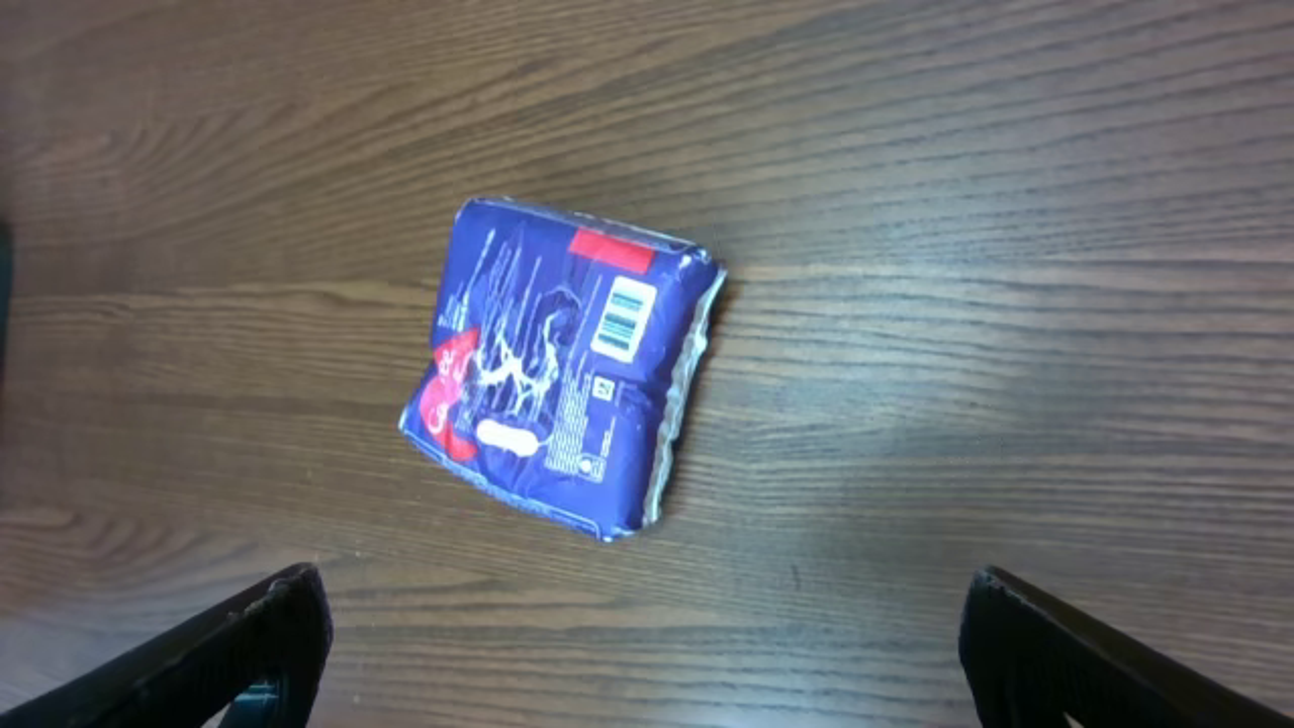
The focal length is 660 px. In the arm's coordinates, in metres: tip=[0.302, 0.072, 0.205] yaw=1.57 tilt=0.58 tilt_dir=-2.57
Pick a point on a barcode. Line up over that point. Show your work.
Barcode: pixel (631, 296)
Where the gripper would land: (802, 460)
Error right in the image ≈ -0.064 m
Error up in the image ≈ 0.070 m
Image right, in the arm's axes = (cos(yaw), sin(yaw)) = (cos(1.57), sin(1.57)) = (0.001, 1.000)
Image up, in the arm's axes = (-sin(yaw), cos(yaw)) = (-1.000, 0.001)
Move = error right × image right + error up × image up = -0.064 × (0.001, 1.000) + 0.070 × (-1.000, 0.001) = (-0.070, -0.064) m
Target = tip + move = (0.302, 0.072) + (-0.070, -0.064) = (0.232, 0.008) m
Distance to move = √((-0.070)² + (-0.064)²) = 0.095 m
Lined up already (within 0.02 m)? 0.095 ≥ 0.02, so no
